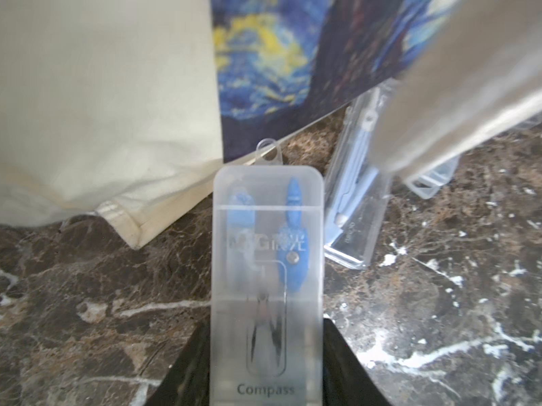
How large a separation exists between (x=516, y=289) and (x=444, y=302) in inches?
2.61

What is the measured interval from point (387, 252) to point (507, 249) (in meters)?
0.11

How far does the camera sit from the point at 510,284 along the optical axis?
0.19 meters

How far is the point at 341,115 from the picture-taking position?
0.18m

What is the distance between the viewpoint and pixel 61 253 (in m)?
0.14

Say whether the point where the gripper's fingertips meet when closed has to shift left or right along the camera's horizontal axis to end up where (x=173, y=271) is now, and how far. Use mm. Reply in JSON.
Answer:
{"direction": "left", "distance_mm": 61}

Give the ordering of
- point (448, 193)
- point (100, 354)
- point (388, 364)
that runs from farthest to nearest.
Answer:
point (448, 193) → point (388, 364) → point (100, 354)

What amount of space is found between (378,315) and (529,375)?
0.414 ft

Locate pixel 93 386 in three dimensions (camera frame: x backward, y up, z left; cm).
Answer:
(-13.0, -10.1, 10.4)

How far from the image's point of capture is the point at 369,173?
0.562ft

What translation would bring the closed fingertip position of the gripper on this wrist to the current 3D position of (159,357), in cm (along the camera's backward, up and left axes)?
(-4.2, -3.8, 6.6)

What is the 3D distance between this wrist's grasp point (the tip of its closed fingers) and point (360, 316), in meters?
0.10

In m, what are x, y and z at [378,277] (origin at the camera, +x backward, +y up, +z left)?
(-0.169, -0.051, -0.078)

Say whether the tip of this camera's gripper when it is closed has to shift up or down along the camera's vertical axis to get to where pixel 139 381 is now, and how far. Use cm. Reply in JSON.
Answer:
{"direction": "down", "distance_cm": 5.0}

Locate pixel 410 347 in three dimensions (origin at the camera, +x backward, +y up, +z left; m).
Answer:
(-0.165, -0.097, -0.099)

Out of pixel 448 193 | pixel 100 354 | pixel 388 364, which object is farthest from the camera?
pixel 448 193

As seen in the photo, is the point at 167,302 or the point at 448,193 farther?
the point at 448,193

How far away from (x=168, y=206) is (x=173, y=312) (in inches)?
2.51

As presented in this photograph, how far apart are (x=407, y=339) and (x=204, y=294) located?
14.6 cm

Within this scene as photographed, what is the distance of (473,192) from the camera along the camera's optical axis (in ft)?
0.64

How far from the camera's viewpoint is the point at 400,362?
16.2 cm

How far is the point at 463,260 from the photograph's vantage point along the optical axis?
18.3cm

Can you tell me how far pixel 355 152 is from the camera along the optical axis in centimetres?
17.0

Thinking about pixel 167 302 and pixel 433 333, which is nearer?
pixel 167 302

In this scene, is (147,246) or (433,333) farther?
(433,333)

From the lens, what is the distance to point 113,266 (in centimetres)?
14.1

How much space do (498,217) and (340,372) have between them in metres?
0.21
